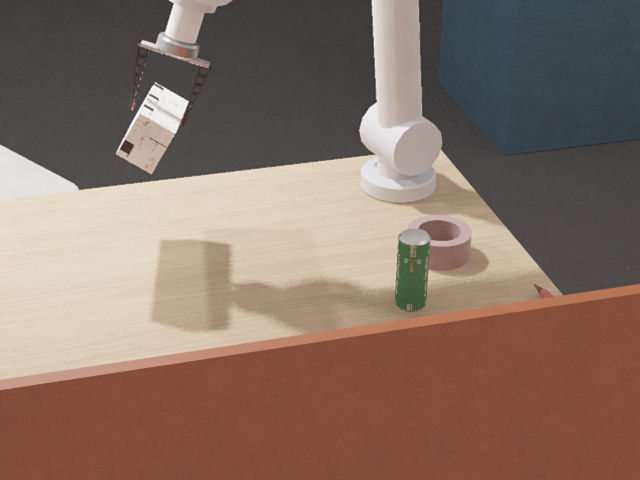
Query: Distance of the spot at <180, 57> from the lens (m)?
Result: 2.70 metres
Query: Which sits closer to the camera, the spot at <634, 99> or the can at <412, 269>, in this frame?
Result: the can at <412, 269>
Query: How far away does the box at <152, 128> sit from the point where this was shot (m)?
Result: 2.66 metres
